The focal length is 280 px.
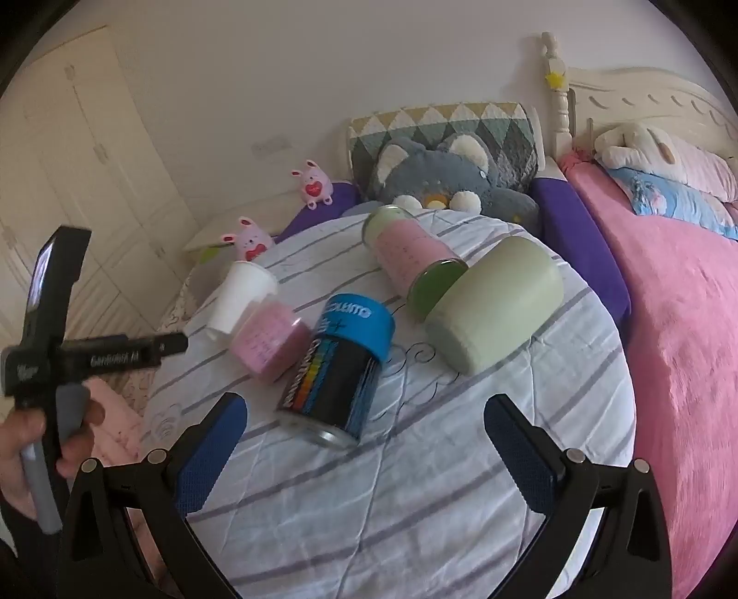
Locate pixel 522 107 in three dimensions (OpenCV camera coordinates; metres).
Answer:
(0.553, -0.730, 0.674)

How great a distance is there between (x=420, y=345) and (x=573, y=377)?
0.14 meters

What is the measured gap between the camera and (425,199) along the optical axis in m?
0.79

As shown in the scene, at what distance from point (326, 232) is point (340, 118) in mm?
928

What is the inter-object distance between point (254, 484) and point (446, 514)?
0.505ft

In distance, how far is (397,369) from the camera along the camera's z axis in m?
0.24

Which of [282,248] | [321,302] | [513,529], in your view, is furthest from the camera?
[282,248]

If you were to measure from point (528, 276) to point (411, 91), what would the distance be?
1067mm

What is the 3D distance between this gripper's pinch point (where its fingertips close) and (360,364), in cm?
6.8

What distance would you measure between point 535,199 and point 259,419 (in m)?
0.83

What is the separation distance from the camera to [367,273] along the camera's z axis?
340 mm

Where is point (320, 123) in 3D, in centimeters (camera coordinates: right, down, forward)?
(-19.4, -86.5, 105.8)

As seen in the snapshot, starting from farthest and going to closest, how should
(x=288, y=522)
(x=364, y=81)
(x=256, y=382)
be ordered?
(x=364, y=81), (x=256, y=382), (x=288, y=522)

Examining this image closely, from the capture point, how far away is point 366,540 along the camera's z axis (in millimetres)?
149

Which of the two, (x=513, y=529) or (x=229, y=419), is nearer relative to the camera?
(x=229, y=419)

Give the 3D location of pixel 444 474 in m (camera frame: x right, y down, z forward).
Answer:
(0.055, 0.108, 0.168)

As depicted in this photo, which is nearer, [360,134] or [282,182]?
[360,134]

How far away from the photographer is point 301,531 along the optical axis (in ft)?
0.53

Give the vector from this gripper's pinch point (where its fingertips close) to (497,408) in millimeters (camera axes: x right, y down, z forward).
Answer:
(49, -2, -35)

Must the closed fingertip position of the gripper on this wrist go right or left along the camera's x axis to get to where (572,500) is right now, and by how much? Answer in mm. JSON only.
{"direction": "right", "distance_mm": 50}

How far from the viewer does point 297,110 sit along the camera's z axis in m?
1.03

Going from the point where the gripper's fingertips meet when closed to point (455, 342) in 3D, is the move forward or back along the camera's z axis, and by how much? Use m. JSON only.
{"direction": "forward", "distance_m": 0.061}

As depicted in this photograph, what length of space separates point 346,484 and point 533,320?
0.615ft

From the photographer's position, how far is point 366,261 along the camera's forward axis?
35.9 cm

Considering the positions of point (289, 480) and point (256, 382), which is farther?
point (256, 382)

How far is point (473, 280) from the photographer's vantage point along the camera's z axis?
202 mm

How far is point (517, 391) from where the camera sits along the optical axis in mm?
192
